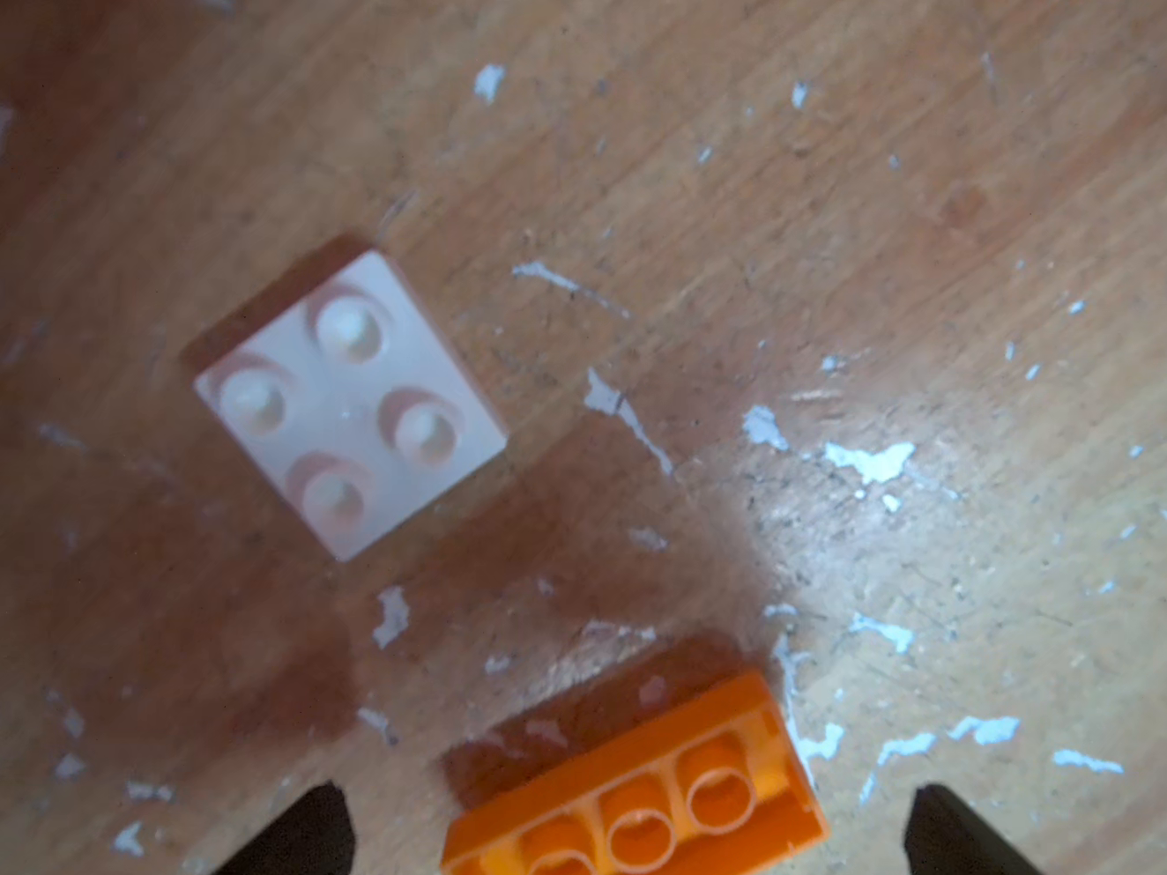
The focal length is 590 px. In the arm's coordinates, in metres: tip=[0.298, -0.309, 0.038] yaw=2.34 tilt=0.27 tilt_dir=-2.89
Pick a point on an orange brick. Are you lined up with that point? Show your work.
Orange brick: pixel (631, 833)
Going straight down, the gripper lands at: (618, 764)
Error right in the image ≈ 0.002 m
Error up in the image ≈ -0.013 m
Image right, in the arm's axes = (cos(yaw), sin(yaw)) = (cos(2.34), sin(2.34)) = (-0.696, 0.718)
Image up, in the arm's axes = (-sin(yaw), cos(yaw)) = (-0.718, -0.696)
Move = error right · image right + error up · image up = 0.002 · (-0.696, 0.718) + (-0.013) · (-0.718, -0.696) = (0.008, 0.010) m
Goal = tip + move = (0.298, -0.309) + (0.008, 0.010) = (0.306, -0.299) m
Distance to move = √(0.008² + 0.010²) = 0.013 m
Lined up (within 0.02 m)? 0.013 < 0.02, so yes
